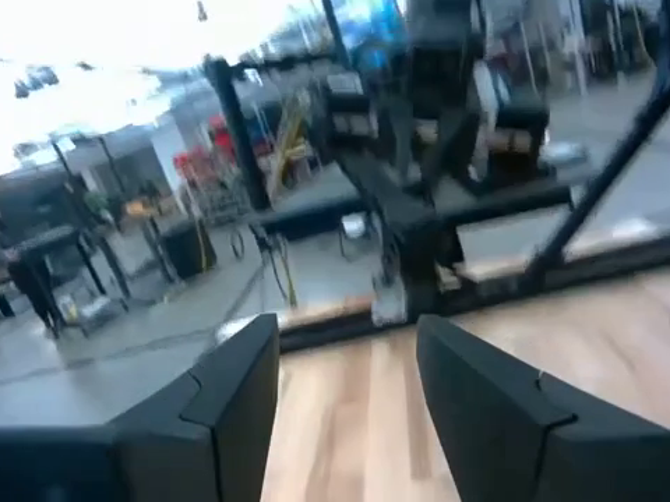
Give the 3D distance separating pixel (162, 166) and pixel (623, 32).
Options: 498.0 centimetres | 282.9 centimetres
498.0 centimetres
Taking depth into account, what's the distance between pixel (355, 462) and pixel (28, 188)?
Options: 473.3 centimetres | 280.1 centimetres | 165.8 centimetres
473.3 centimetres
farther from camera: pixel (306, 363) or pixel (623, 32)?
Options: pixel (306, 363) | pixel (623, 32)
pixel (623, 32)
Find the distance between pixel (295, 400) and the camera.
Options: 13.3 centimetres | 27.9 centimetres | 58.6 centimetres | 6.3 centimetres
58.6 centimetres
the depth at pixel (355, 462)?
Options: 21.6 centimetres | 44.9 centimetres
44.9 centimetres
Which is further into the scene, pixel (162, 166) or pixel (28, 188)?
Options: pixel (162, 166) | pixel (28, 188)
pixel (162, 166)
